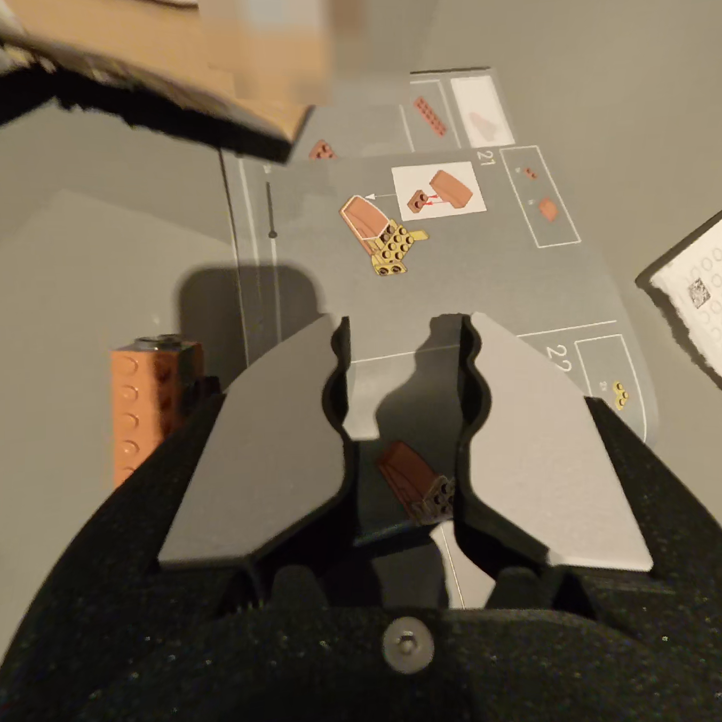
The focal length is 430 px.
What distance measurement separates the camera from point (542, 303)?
5.89 inches

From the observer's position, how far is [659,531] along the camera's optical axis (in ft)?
0.206

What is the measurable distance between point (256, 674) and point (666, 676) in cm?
4.5

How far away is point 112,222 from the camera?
0.170 metres

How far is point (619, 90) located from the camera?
19.6 centimetres

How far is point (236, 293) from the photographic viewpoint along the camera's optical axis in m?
0.170

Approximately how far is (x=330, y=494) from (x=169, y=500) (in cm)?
2.6

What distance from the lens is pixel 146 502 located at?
7.5 centimetres

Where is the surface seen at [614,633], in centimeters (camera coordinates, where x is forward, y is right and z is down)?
(4.9, 3.0, 3.2)

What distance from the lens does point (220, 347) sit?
16.7 centimetres

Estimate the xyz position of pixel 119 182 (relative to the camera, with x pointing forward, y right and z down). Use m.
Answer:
(0.171, -0.090, -0.068)

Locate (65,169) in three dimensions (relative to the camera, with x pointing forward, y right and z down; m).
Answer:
(0.170, -0.107, -0.072)

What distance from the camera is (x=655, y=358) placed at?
179mm

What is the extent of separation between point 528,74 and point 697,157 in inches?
3.75

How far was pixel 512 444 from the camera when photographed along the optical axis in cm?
7.9
